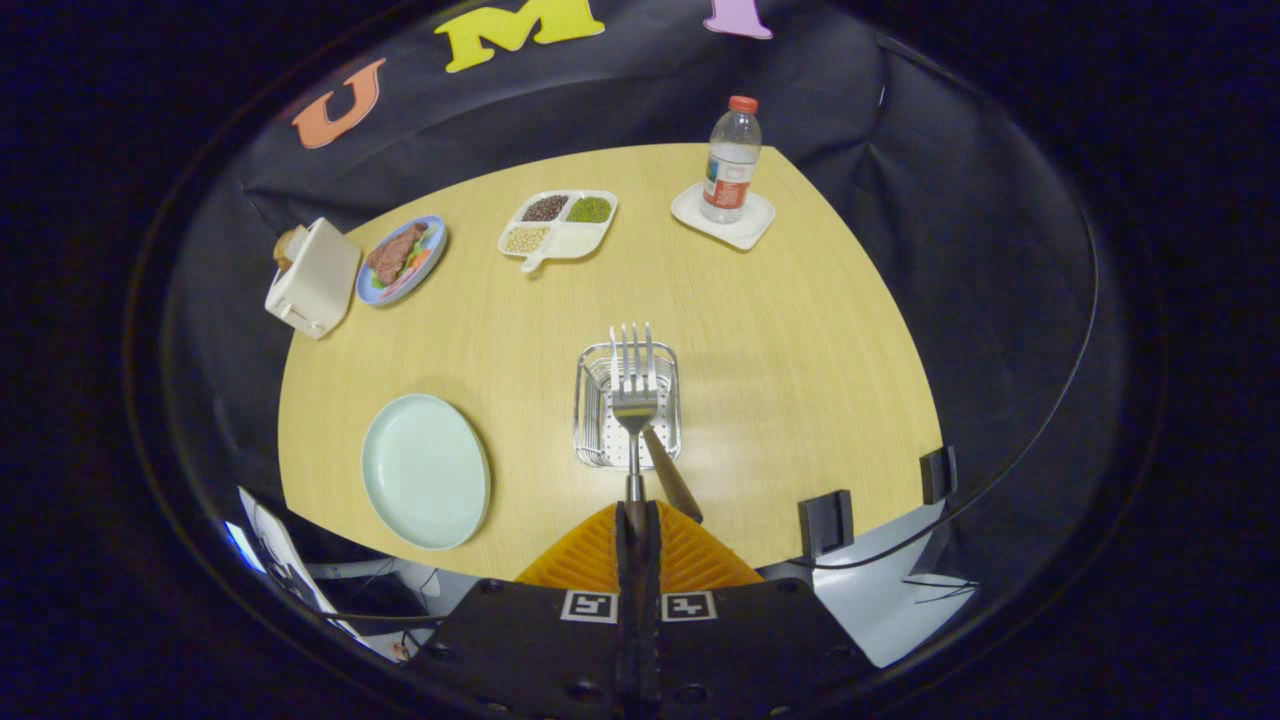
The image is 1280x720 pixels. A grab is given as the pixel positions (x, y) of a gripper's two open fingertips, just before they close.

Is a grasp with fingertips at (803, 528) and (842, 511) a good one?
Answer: No

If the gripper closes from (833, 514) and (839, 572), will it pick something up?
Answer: No

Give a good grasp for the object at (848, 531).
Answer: [[788, 532], [855, 533]]

